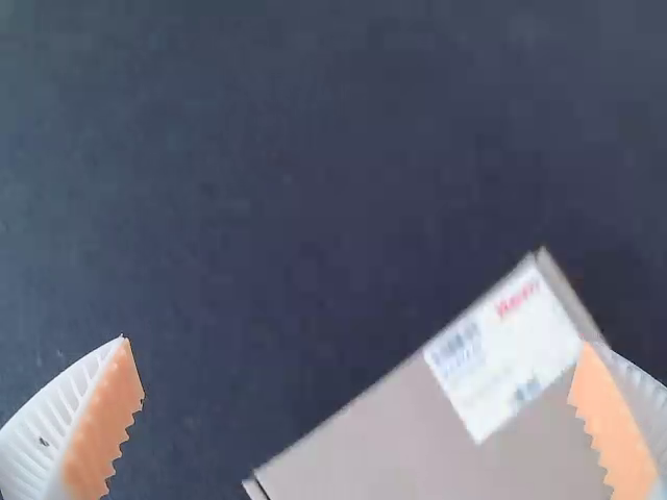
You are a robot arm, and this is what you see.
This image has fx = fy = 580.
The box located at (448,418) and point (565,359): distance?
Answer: About 6.3 cm.
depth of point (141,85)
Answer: Its depth is about 45.0 cm.
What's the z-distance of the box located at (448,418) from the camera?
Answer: Close to 25.6 cm.
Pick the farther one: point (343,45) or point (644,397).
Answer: That's point (343,45).
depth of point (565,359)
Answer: Looks like 25.8 cm.
